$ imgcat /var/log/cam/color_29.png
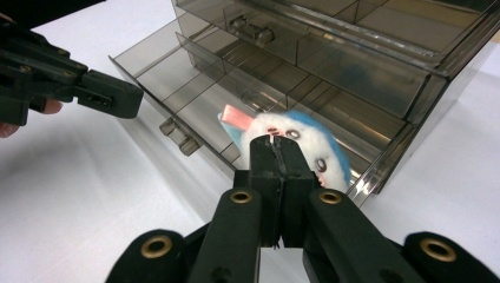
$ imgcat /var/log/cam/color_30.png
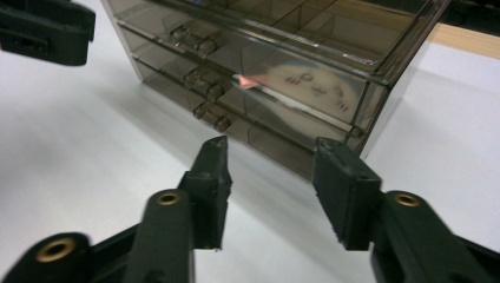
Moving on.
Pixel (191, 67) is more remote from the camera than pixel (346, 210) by 11.6cm.
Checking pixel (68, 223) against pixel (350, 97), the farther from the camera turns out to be pixel (68, 223).
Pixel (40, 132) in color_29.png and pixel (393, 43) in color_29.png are 31.6cm apart.
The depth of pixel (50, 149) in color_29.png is 24.3cm.
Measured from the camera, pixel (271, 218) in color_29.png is 7.6cm away.
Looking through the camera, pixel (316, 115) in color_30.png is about 14.0cm away.
